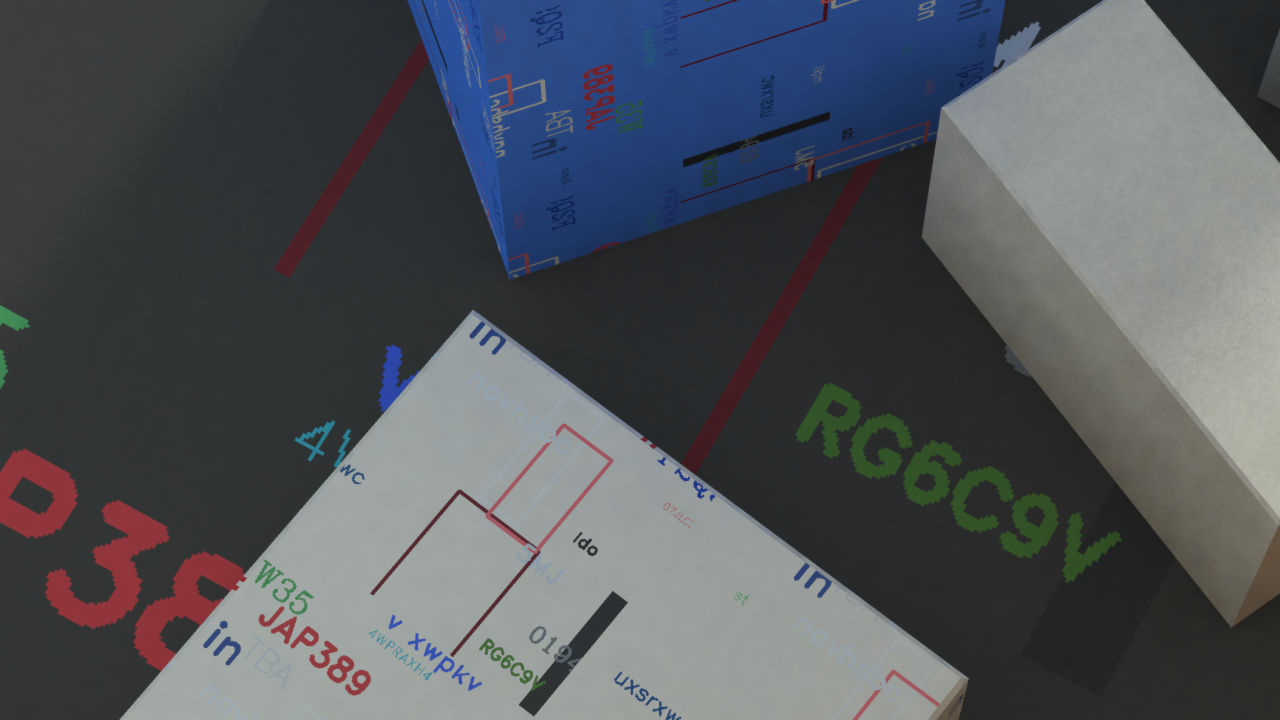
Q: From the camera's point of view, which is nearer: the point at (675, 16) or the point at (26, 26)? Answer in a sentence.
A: The closer one is the point at (675, 16).
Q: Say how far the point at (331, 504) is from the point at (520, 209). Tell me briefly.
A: Straight line: 2.0 inches.
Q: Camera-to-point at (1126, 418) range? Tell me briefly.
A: Roughly 20.8 inches from the viewpoint.
